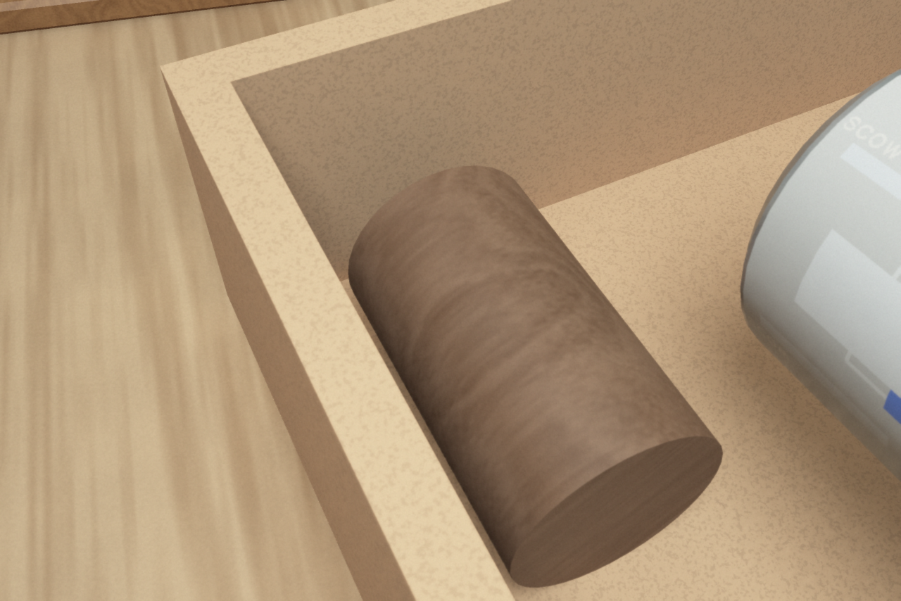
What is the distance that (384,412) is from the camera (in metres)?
0.141

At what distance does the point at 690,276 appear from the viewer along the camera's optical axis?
0.253 meters

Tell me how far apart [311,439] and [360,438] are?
0.137 feet

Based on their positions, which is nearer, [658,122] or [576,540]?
[576,540]

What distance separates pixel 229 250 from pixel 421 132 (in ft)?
0.188

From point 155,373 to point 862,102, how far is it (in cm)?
17.4

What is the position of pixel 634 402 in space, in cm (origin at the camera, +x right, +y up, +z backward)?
(3.4, -1.9, -17.1)

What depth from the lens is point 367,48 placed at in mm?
201

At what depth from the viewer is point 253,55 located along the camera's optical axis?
19.7 centimetres

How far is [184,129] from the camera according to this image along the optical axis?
0.639 feet

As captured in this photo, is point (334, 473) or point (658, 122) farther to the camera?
point (658, 122)

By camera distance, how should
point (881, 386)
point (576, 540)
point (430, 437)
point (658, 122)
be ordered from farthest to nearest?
point (658, 122) → point (430, 437) → point (576, 540) → point (881, 386)

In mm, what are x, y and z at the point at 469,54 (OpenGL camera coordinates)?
(4, 57, -216)

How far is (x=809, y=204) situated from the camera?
148 millimetres

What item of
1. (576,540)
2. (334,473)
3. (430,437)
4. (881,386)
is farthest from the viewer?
(430,437)

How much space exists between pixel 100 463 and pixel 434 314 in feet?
0.302

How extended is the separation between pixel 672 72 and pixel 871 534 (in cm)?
12.7

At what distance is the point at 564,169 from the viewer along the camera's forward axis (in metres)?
0.261

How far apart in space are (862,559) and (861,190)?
0.098 m

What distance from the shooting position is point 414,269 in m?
0.198

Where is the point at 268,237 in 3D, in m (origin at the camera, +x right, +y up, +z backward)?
(-0.032, 0.011, -0.164)

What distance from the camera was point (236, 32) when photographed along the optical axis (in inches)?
12.98
